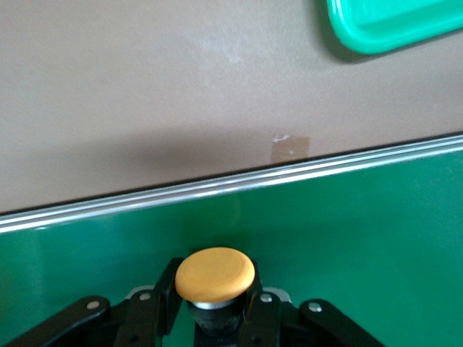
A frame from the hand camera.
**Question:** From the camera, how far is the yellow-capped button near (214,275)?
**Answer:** 130 mm

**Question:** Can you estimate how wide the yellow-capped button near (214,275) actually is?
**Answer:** 38 mm

